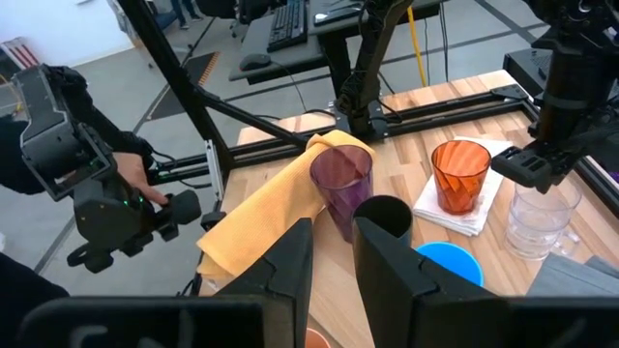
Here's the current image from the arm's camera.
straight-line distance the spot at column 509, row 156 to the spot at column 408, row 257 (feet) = 1.3
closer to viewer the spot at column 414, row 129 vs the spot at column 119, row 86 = spot at column 414, row 129
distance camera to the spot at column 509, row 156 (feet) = 1.3
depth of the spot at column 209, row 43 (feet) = 14.6
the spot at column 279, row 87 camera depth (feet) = 9.8
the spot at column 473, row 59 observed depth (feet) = 8.7
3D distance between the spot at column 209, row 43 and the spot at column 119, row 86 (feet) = 4.6
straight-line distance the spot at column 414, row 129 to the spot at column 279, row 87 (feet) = 7.9
